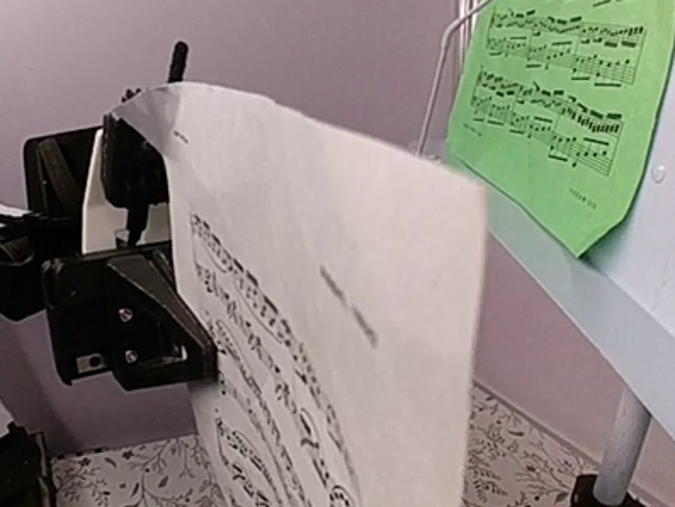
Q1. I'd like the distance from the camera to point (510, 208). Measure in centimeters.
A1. The range from the camera to point (510, 208) is 29.0 cm.

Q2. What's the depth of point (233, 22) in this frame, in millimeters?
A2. The estimated depth of point (233, 22) from the camera is 757 mm.

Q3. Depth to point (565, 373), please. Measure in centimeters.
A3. Measured from the camera, point (565, 373) is 83.4 cm away.

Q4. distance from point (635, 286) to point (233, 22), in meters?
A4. Going straight from point (635, 286) to point (233, 22) covers 0.698 m.

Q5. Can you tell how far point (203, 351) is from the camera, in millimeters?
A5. In camera coordinates, point (203, 351) has a depth of 222 mm.

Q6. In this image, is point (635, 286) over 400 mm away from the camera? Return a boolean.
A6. false

